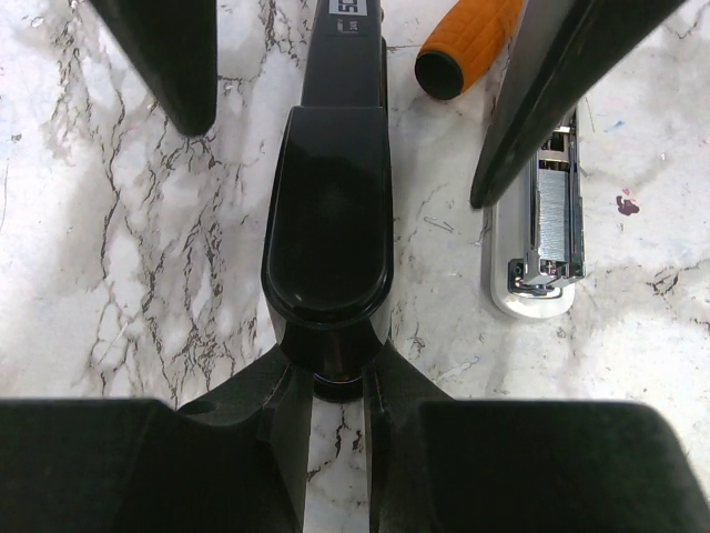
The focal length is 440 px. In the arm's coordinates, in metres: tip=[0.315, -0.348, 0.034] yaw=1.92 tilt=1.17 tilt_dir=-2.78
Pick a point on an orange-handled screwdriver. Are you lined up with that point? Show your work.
Orange-handled screwdriver: pixel (469, 38)
Going straight down, the gripper lands at: (339, 326)
Gap right in the image ≈ 0.050 m
Gap up in the image ≈ 0.107 m
Image right, in the arm's axes = (cos(yaw), sin(yaw)) = (cos(1.92), sin(1.92)) = (-0.342, 0.940)
Image up, in the arm's axes = (-sin(yaw), cos(yaw)) = (-0.940, -0.342)
Move = gap right · image right + gap up · image up = 0.050 · (-0.342, 0.940) + 0.107 · (-0.940, -0.342) = (-0.118, 0.010) m
Goal = tip + move = (0.315, -0.348) + (-0.118, 0.010) = (0.197, -0.338) m
Length of the move = √((-0.118)² + 0.010²) = 0.118 m
Lined up (within 0.02 m)? 0.118 ≥ 0.02, so no
